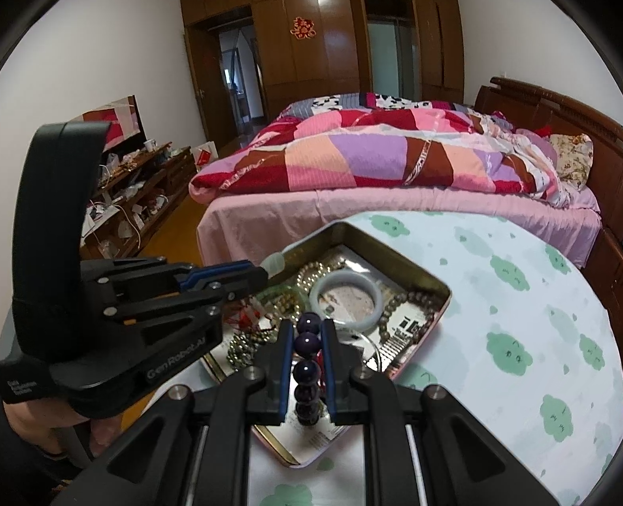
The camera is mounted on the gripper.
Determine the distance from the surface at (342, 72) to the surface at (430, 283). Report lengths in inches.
125.0 in.
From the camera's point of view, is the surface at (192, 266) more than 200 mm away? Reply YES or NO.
NO.
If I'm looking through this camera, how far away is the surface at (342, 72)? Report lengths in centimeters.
239.0 cm.
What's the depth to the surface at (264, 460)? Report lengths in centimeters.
13.1 cm.
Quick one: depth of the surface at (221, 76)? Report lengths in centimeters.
293.2 cm.
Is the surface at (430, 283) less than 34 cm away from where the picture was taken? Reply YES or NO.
YES.
